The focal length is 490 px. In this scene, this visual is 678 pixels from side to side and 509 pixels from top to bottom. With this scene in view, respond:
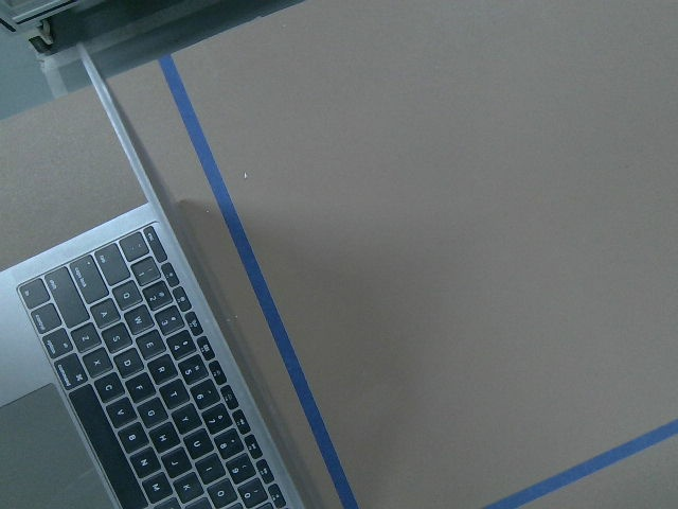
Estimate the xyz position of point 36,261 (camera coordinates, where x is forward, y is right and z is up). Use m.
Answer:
(0.350, -0.216, -0.003)

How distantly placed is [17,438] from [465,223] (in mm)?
354

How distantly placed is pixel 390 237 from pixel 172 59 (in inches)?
8.19

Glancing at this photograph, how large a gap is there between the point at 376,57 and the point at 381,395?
0.249 metres

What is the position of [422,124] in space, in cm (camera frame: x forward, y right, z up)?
(36.5, 6.2, 9.8)

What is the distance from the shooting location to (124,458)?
0.345 meters

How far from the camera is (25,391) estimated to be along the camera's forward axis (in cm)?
34.4

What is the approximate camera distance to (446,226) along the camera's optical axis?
0.364m

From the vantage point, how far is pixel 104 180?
359mm

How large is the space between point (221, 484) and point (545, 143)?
339 mm

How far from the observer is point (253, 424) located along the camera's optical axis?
350mm

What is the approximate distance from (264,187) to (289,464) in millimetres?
202

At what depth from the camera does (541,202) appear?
0.364 meters

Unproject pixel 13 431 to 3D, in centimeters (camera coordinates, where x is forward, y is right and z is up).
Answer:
(34.3, -22.8, -12.2)

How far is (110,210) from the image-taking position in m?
0.358

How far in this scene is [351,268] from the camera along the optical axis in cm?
36.2

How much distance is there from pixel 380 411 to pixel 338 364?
0.153 ft

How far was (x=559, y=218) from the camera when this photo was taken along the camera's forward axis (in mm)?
364
